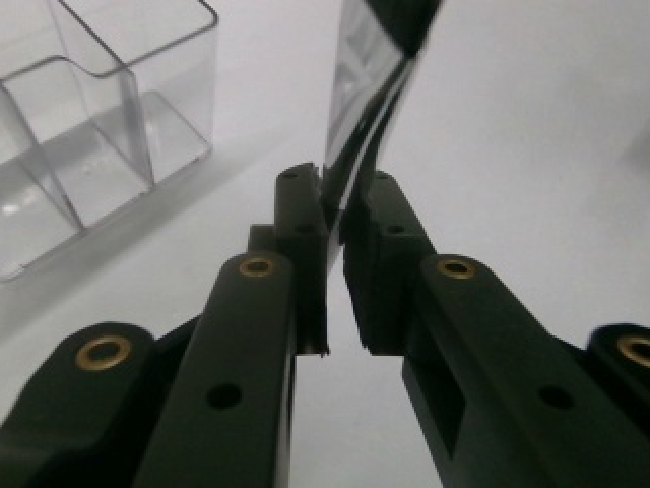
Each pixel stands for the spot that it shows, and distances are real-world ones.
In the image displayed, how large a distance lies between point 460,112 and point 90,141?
238 mm

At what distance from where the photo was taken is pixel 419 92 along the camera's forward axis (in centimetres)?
30.9

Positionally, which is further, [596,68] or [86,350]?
[596,68]

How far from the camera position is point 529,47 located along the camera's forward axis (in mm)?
361

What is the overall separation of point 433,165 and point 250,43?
0.478 feet

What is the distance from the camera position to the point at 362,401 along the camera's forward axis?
209mm

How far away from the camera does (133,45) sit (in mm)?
219

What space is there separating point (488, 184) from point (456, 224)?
0.141 feet

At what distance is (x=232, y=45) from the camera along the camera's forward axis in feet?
0.944

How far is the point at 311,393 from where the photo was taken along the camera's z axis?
0.205 metres

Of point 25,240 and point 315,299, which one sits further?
point 25,240

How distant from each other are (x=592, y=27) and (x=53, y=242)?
45.4 cm

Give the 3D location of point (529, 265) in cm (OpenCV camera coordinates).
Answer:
(12.1, 1.3, 26.6)

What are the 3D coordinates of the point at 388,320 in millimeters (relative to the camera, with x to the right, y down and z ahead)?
(13, 16, 93)

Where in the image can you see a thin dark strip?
[364,112]

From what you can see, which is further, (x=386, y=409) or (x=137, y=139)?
(x=386, y=409)

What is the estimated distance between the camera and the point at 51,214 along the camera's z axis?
18.4 centimetres

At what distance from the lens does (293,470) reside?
0.619ft
